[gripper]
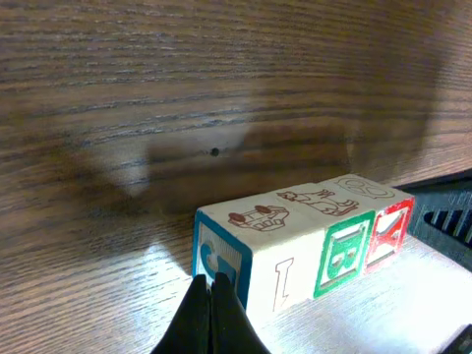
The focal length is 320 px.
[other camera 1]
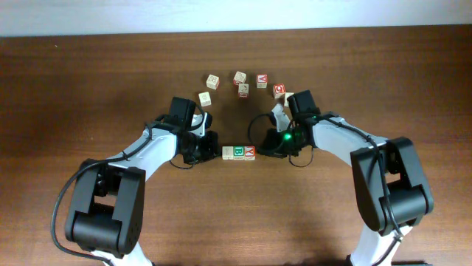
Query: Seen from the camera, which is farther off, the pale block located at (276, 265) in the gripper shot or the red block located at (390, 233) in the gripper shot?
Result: The red block
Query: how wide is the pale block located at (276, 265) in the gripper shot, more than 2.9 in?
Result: Nope
